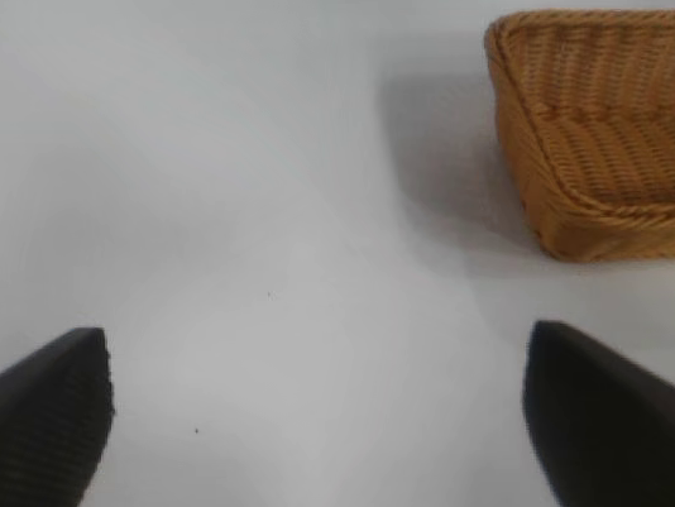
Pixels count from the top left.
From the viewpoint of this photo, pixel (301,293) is 40.9 centimetres away.
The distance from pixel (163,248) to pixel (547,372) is 34.1 centimetres.
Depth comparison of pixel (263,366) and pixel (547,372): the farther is pixel (263,366).
